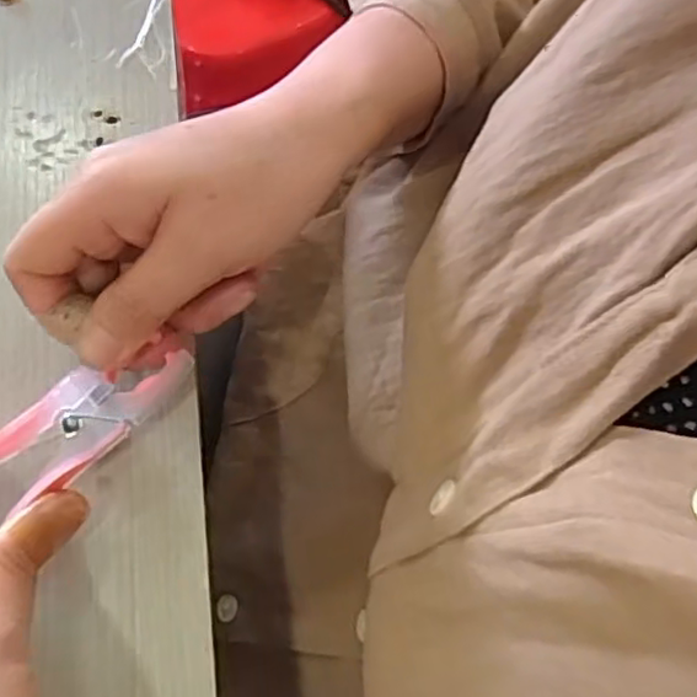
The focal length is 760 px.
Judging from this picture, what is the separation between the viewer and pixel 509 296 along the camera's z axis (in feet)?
0.74

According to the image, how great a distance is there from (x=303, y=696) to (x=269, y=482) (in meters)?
0.08

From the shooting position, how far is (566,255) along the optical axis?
21.5 centimetres

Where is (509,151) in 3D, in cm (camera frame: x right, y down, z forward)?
(4.6, -6.0, 22.5)

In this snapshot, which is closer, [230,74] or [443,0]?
[443,0]

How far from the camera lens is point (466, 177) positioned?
242 mm

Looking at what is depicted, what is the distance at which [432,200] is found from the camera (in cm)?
32.1

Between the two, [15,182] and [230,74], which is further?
[230,74]

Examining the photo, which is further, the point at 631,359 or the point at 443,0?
the point at 443,0

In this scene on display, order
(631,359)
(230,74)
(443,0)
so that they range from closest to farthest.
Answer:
1. (631,359)
2. (443,0)
3. (230,74)

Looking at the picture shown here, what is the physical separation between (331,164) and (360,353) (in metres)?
0.10

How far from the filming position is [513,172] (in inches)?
8.83

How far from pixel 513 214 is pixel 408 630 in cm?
12.6

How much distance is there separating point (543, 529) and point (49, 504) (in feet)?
0.47

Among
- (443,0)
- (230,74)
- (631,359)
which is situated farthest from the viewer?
(230,74)

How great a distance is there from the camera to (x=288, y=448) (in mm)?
363

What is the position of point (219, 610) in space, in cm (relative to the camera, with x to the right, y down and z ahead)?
(-6.1, 11.3, 36.4)

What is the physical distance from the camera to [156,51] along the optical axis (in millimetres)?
305

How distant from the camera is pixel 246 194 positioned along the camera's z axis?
222mm

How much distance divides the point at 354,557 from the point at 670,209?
0.656ft

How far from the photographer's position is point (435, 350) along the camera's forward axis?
24.4 cm

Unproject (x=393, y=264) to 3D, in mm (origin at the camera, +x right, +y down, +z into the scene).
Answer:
(17, -37, 321)

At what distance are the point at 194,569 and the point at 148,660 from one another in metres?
0.03
